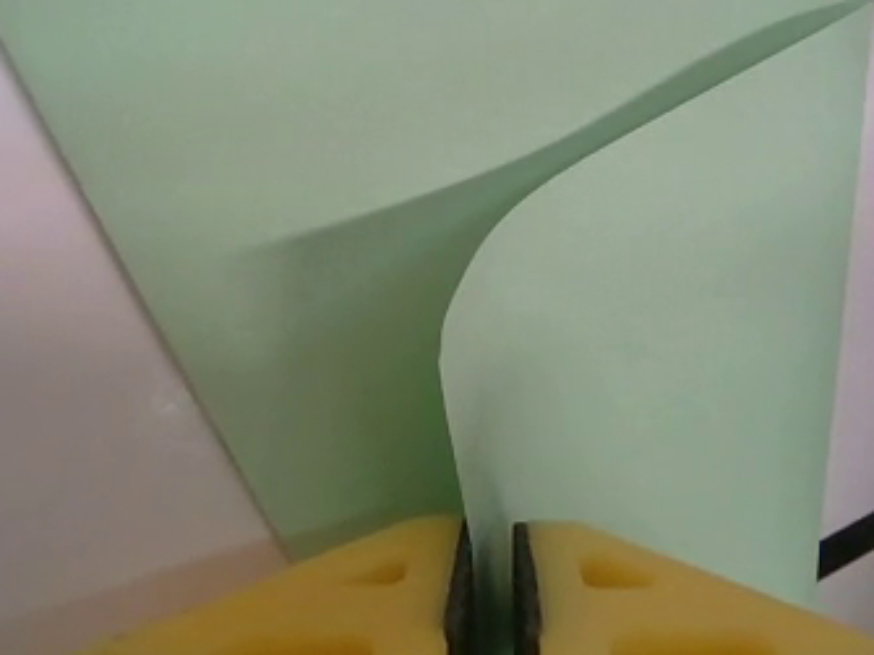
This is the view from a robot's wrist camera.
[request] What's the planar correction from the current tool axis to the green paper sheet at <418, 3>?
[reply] About 0.3 in left and 1.7 in up.
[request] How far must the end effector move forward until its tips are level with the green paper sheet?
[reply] About 1.4 in along the axis.
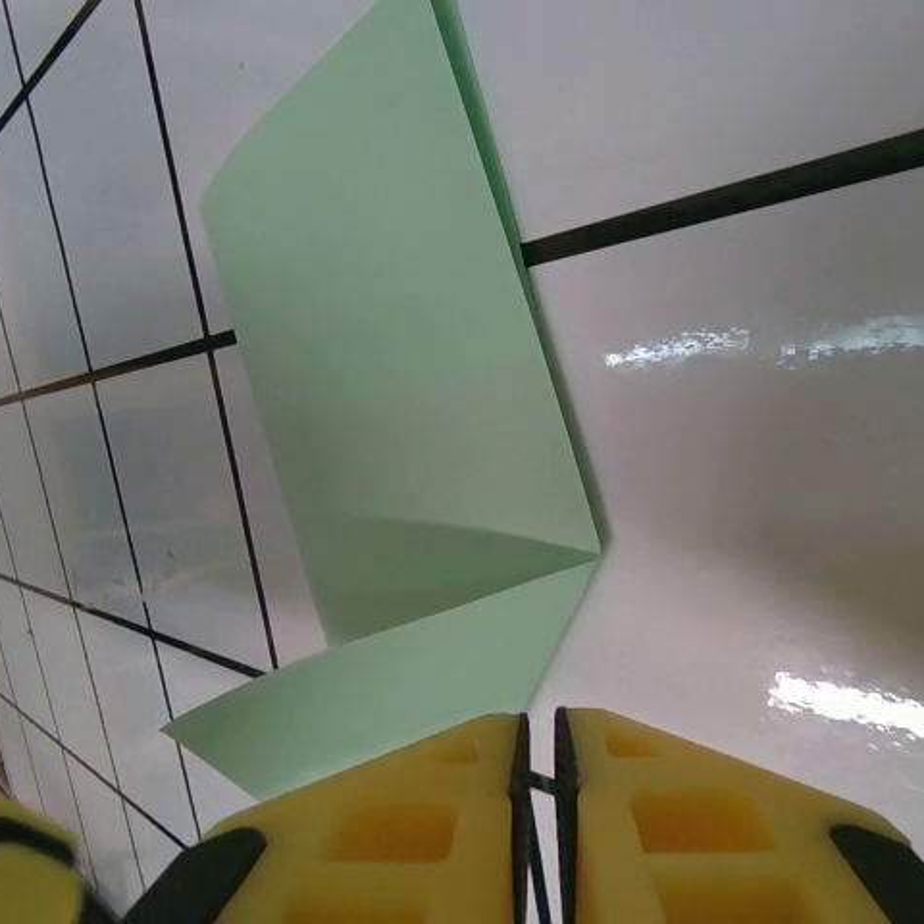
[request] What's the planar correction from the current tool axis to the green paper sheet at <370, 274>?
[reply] About 1.3 in left and 1.5 in up.
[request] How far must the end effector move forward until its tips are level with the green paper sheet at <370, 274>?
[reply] About 3.5 in along the axis.
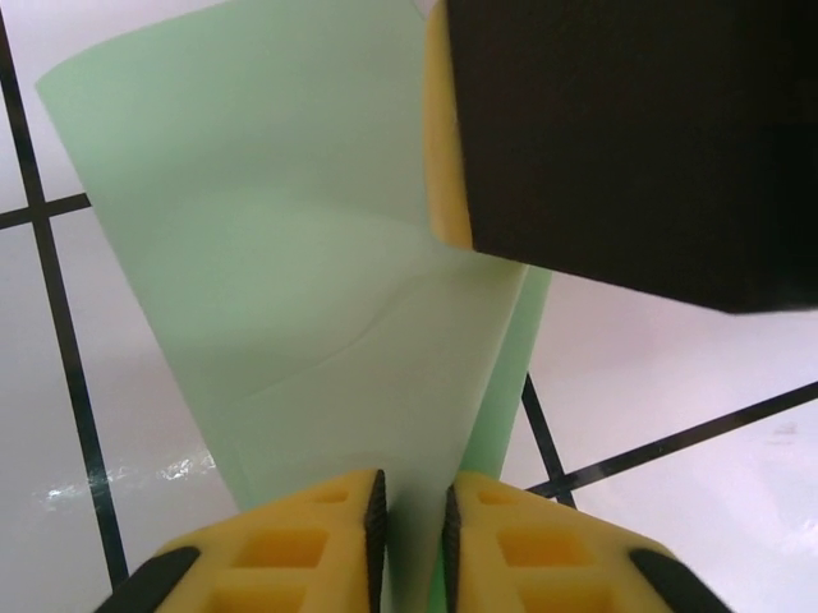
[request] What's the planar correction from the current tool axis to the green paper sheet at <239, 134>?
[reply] About 1.8 in left and 2.2 in up.
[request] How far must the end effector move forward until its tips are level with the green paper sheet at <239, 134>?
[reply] About 2.6 in along the axis.
